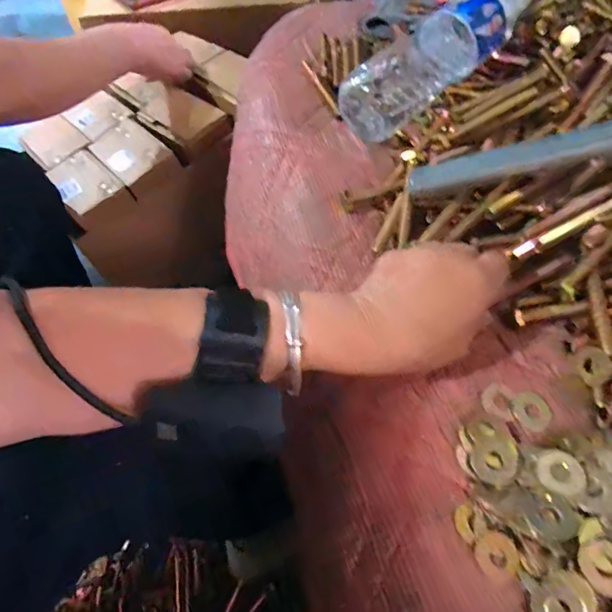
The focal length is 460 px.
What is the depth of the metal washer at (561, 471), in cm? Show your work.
Opposite edges: (536, 474), (586, 474)
Real size ~ 2.8 cm
Size in pixels = 586 - 536 = 50 px
Distance = focal length * real size / size in pixels = 460 * 2.8 / 50 = 25.8 cm
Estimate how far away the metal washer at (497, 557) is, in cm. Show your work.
Opposite edges: (487, 530), (487, 575)
Real size ~ 2.4 cm
Size in pixels = 575 - 530 = 45 px
Distance = focal length * real size / size in pixels = 460 * 2.4 / 45 = 24.5 cm
